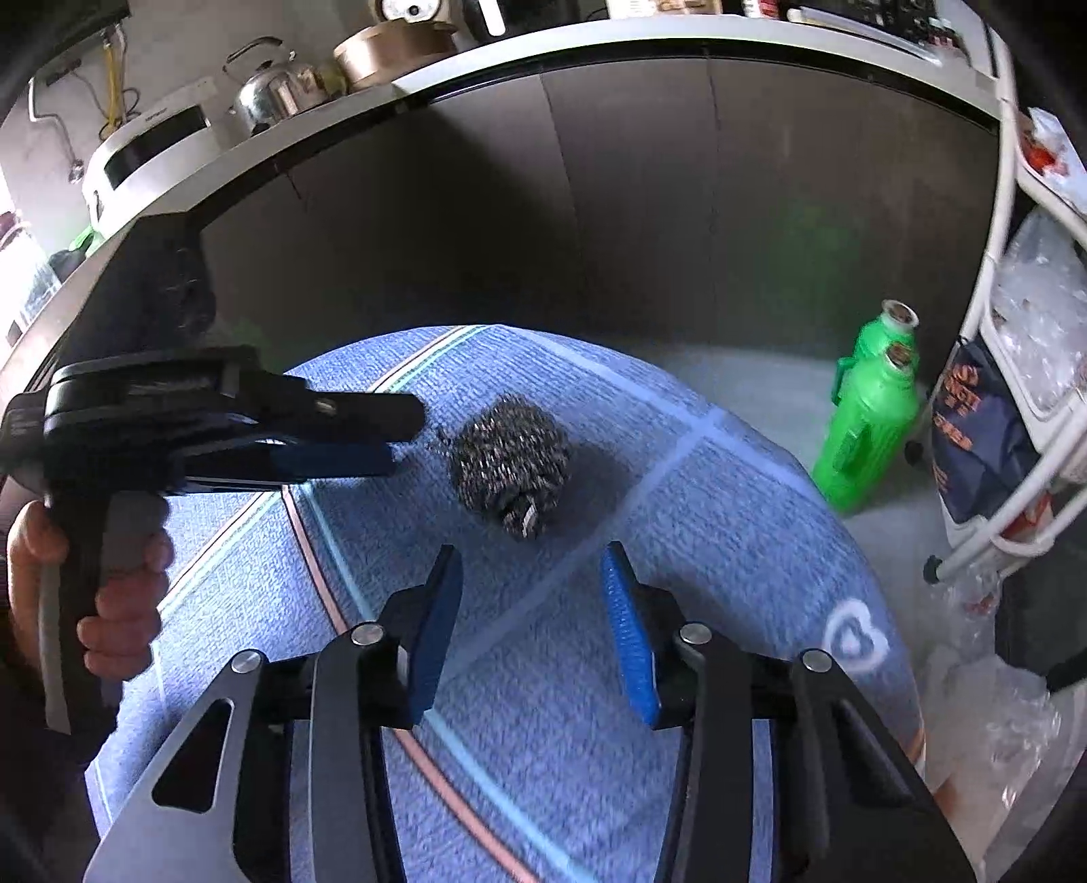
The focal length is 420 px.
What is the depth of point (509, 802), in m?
0.100
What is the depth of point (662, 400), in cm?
18.0
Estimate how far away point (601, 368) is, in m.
0.202
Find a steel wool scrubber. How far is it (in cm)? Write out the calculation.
Pixel: (511, 466)
Edges: (472, 512), (534, 404)
Span in pixels = sqrt((534 - 472)**2 + (512 - 404)**2) = 125 px
Physical span ~ 4.5 cm
Depth = focal length * physical span / span in pixels = 420 * 4.5 / 125 = 15.1 cm
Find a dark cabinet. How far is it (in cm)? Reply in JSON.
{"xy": [610, 204], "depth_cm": 72.1}
